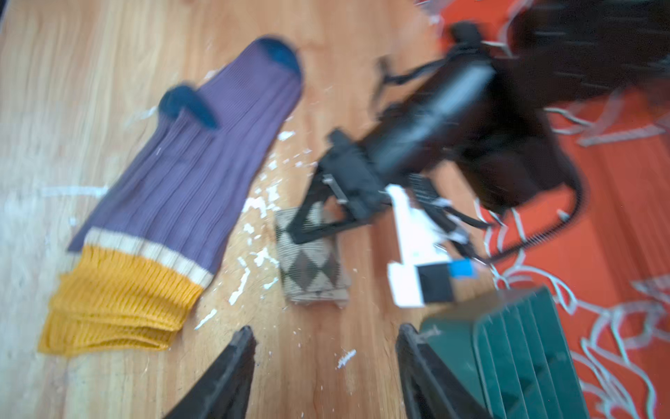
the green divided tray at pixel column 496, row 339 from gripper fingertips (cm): 37.9
